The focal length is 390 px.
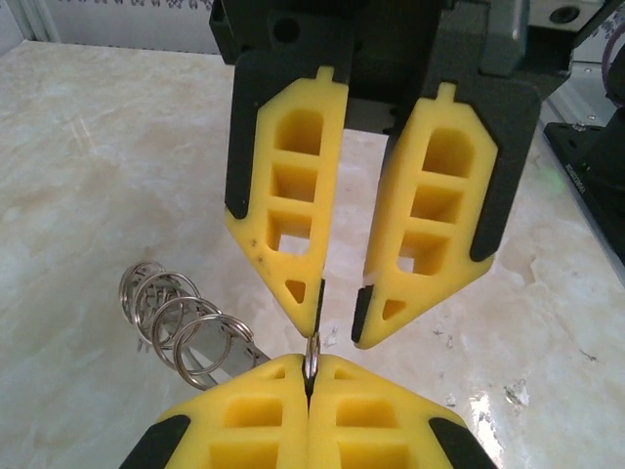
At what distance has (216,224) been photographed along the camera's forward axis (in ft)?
1.038

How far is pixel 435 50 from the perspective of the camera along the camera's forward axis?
0.080 m

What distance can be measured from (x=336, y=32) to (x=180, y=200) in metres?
0.276

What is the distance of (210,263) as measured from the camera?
0.287 metres

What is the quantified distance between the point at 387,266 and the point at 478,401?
0.178 m

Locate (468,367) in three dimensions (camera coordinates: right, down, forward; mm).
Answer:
(100, 80, 236)

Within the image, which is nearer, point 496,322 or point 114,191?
point 496,322

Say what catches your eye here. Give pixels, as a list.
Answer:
- thin metal keyring (312, 351)

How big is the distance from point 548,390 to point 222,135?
14.09 inches

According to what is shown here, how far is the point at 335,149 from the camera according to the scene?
0.087 metres

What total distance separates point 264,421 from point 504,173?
0.238ft

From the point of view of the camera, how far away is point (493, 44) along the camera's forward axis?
0.261 ft

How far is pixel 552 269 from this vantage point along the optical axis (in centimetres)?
29.3

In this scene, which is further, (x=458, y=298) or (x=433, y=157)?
(x=458, y=298)

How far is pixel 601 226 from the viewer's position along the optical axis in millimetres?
325

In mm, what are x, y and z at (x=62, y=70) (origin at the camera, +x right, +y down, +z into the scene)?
(-326, -223, 509)

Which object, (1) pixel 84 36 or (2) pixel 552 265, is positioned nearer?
(2) pixel 552 265

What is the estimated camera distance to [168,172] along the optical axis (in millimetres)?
362
